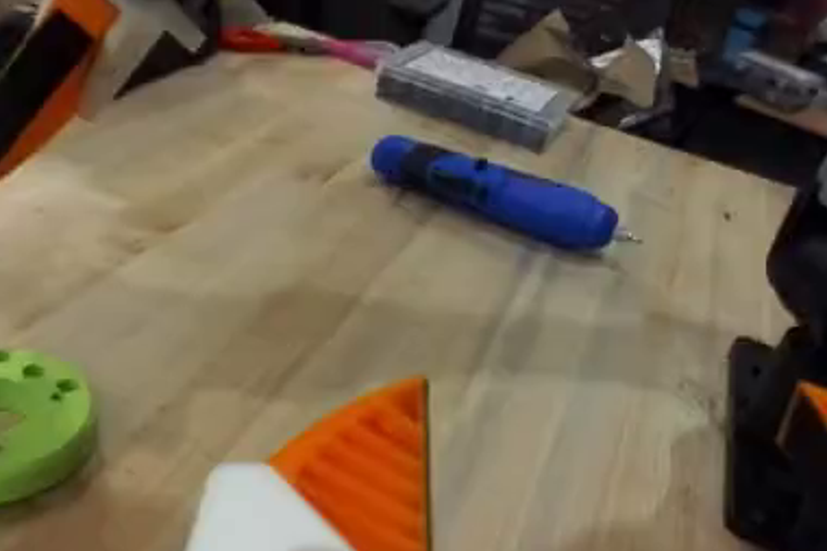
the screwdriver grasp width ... 44 mm
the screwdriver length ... 211 mm
